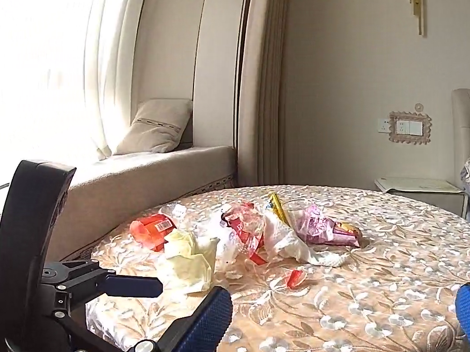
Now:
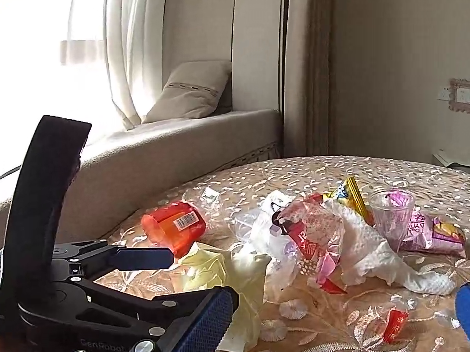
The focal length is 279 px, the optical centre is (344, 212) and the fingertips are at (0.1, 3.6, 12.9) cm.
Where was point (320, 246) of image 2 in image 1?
[251, 234]
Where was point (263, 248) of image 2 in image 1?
[215, 235]
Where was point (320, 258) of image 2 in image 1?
[250, 241]
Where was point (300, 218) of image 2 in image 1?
[238, 216]
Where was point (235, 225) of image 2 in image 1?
[197, 230]
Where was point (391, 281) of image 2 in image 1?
[298, 258]
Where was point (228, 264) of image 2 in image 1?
[194, 241]
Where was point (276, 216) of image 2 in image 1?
[223, 215]
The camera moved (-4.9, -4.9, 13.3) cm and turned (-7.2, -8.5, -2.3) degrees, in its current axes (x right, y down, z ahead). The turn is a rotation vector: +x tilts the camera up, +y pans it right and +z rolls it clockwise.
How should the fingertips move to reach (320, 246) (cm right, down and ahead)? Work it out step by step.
In image 1: (251, 234)
Lens distortion: small
With the camera's turn undone = (251, 234) rotated by (7.2, 8.5, 2.3) degrees = (295, 196)
Disparity in y = 196 - 246 = -50 px
Pixels from centre = 196 - 212 = -16 px
Depth = (focal length * move down - pixels from centre * move ahead) / disparity = (279 * (-4.9) - (-16) * 13.3) / (-50) = (-1367.1 - (-212.8)) / (-50) = -1154.3 / (-50) = 23.1 cm
Right of the camera = (x - centre x) * depth / focal length = (320 - 344) * 23.1 / 279 = -2.0 cm
Down from the camera = (y - centre y) * depth / focal length = (246 - 212) * 23.1 / 279 = 2.8 cm
From the fingertips = (right, down, depth) - fingertips = (-2.0, 2.8, 23.1) - (0.1, 3.6, 12.9) = (-2.1, -0.8, 10.2) cm
Between the fingers? no
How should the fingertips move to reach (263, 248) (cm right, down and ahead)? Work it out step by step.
In image 1: (215, 235)
Lens distortion: significant, but it mostly cancels in the depth
With the camera's turn undone = (215, 235) rotated by (7.2, 8.5, 2.3) degrees = (262, 195)
Disparity in y = 195 - 248 = -53 px
Pixels from centre = 195 - 212 = -17 px
Depth = (focal length * move down - pixels from centre * move ahead) / disparity = (279 * (-4.9) - (-17) * 13.3) / (-53) = (-1367.1 - (-226.1)) / (-53) = -1141 / (-53) = 21.5 cm
Right of the camera ≈ -6.5 cm
Down from the camera ≈ 2.8 cm
From the fingertips = (right, down, depth) - fingertips = (-6.5, 2.8, 21.5) - (0.1, 3.6, 12.9) = (-6.6, -0.8, 8.6) cm
Between the fingers? no
